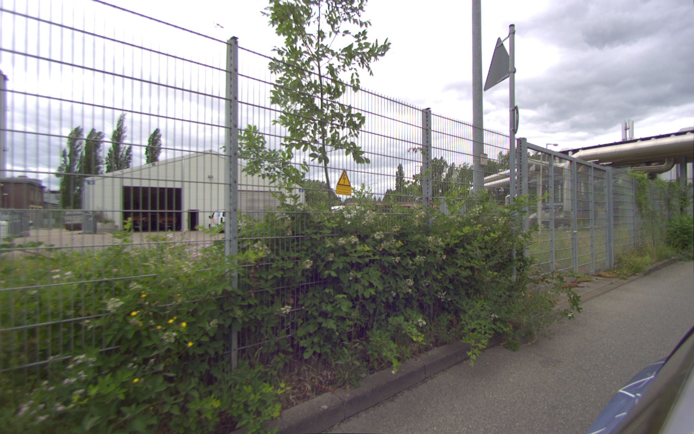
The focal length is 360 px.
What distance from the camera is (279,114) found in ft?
9.50

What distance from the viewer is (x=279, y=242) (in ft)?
10.1

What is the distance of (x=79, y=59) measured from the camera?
2008 millimetres

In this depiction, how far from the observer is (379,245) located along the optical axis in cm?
364

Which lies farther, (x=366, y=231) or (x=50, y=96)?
(x=366, y=231)

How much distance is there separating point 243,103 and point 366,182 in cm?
180

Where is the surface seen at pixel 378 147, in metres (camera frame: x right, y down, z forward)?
(0.36, -0.63, 3.58)

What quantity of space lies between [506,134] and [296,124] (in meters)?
3.75

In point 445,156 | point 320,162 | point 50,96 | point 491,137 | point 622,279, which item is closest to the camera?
point 50,96

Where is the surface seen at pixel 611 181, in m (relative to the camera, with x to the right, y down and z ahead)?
(6.89, -0.77, 9.19)

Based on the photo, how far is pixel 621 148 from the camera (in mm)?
21462

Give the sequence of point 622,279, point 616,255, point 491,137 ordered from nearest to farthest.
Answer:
point 491,137 < point 622,279 < point 616,255

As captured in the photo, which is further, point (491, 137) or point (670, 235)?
point (670, 235)

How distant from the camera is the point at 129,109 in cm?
222

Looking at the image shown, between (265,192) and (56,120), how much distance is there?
3713cm

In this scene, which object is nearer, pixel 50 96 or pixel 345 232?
pixel 50 96

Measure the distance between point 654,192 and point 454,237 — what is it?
13.0 meters

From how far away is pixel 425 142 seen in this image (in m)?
4.39

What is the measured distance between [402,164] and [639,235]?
11187 millimetres

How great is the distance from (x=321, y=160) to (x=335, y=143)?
0.23 meters

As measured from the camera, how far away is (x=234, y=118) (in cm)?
266

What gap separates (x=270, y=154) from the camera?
3.53m

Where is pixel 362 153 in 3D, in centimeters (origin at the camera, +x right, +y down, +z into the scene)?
(21, -60, 376)
